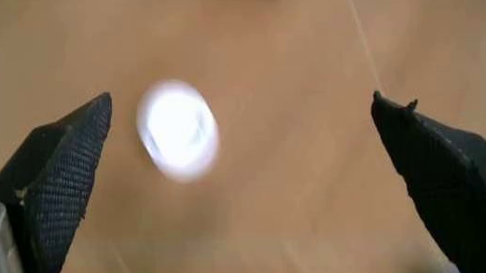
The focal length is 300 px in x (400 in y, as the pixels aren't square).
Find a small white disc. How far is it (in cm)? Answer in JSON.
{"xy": [177, 129], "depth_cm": 38.2}
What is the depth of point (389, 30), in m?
0.548
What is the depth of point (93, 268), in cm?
31.0
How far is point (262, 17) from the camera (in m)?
0.500
